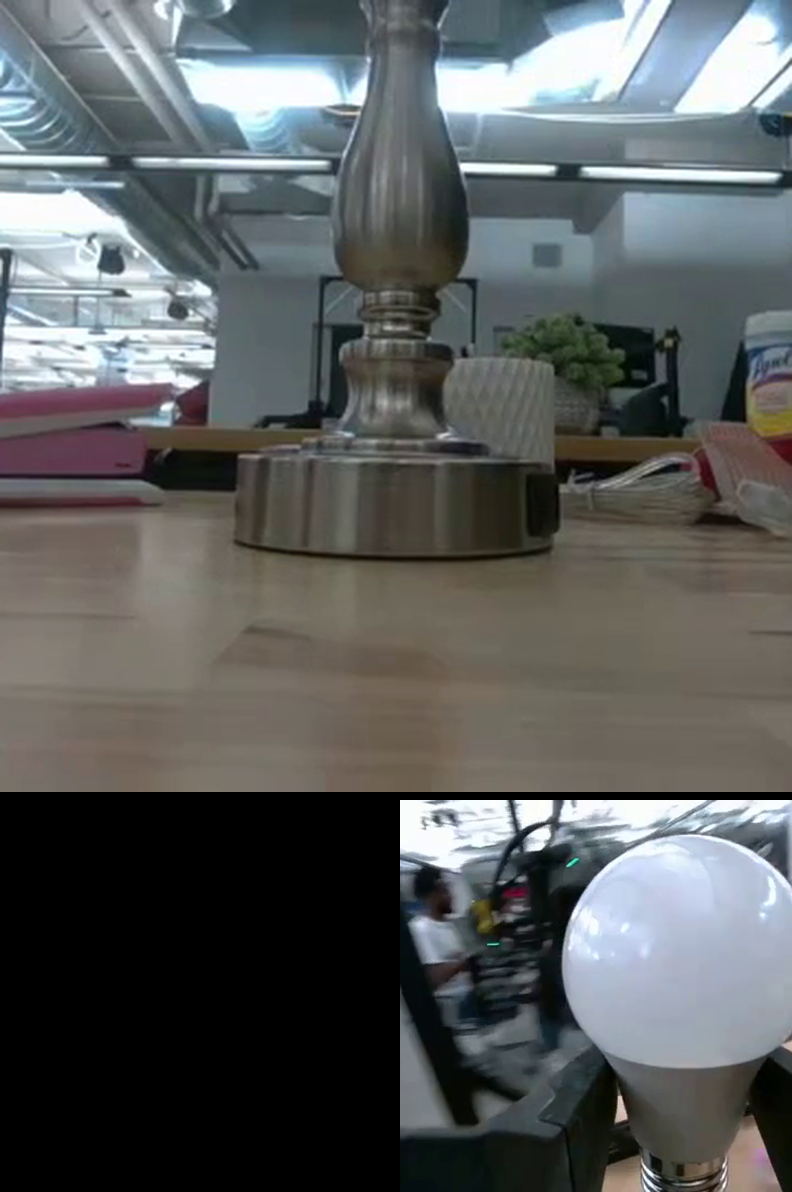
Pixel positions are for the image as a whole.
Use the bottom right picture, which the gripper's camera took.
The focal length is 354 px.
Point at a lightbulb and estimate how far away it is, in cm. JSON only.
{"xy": [688, 963], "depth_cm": 6.9}
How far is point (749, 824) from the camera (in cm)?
440.6
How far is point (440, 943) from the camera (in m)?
1.967
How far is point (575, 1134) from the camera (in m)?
0.066
